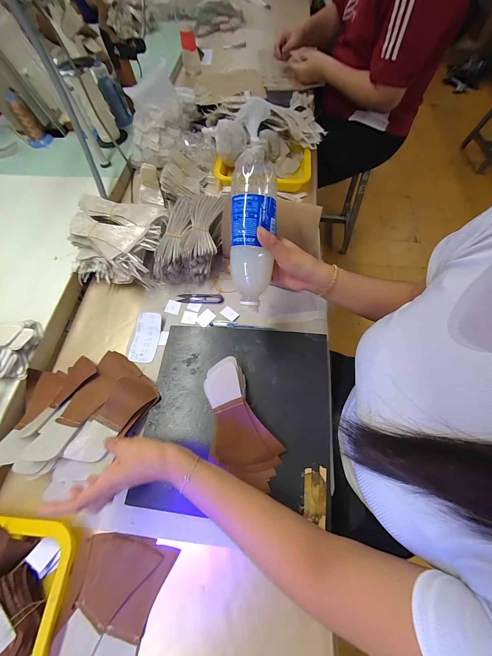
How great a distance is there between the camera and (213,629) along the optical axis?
1.080 ft

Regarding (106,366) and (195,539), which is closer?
(195,539)

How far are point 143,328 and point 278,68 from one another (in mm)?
1110

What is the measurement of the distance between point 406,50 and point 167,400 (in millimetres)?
1113

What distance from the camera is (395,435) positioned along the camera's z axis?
221 mm

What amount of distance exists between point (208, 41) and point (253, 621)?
176.7 cm

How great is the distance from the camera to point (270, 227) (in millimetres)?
348

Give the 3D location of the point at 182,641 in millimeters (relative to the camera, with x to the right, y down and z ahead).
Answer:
(-84, 413, 324)

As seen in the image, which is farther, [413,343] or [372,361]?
[372,361]

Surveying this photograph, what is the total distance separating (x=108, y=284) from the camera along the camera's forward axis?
54.8 centimetres

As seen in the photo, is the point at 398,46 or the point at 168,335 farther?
the point at 398,46

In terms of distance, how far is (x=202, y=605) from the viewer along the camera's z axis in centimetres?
33.8

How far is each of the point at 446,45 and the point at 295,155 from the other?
0.597m

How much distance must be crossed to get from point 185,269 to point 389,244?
1.426 metres

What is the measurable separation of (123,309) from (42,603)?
462 mm

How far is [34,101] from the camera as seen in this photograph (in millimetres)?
705

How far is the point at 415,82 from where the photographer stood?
75.7cm

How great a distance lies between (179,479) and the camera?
30.1 cm

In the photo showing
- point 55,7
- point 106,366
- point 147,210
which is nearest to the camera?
point 106,366

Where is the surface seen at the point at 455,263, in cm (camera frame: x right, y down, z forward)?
(20.7, -6.4, 24.4)

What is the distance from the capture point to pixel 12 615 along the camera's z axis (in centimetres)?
30.2

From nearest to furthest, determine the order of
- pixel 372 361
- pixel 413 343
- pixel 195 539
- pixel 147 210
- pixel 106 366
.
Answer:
pixel 413 343 < pixel 372 361 < pixel 195 539 < pixel 106 366 < pixel 147 210

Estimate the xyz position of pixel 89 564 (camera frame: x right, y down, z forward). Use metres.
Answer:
(-0.226, 0.342, 0.357)
